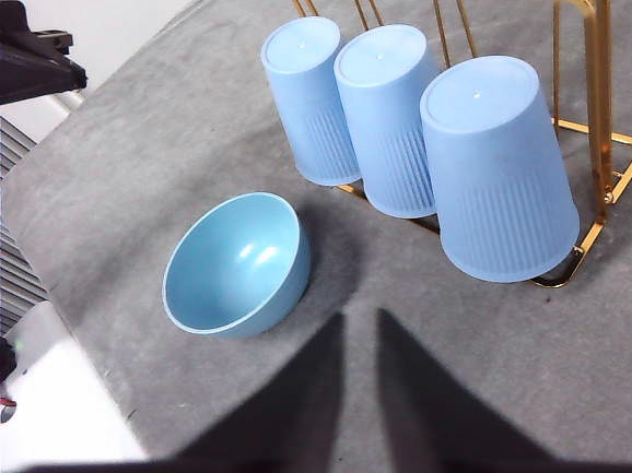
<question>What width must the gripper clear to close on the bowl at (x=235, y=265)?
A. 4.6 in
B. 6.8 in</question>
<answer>A. 4.6 in</answer>
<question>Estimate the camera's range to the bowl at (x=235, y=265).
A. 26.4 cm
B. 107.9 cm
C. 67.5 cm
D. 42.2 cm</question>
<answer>D. 42.2 cm</answer>
